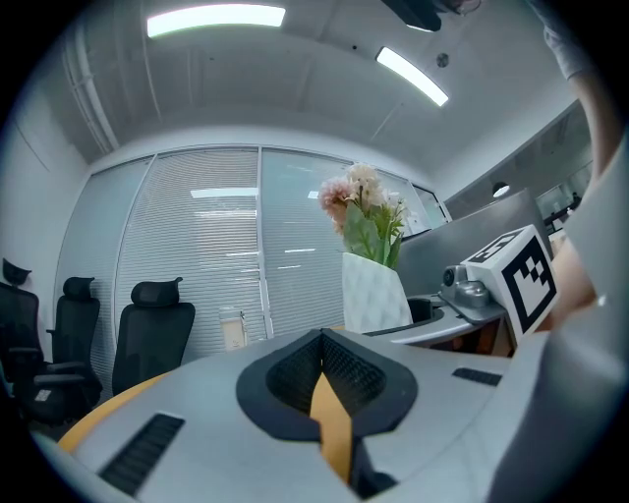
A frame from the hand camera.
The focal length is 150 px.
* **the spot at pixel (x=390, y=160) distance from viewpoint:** 203.6 centimetres
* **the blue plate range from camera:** not in view
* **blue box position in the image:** not in view
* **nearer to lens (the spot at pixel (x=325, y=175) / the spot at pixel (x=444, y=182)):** the spot at pixel (x=325, y=175)
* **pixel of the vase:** (x=371, y=294)
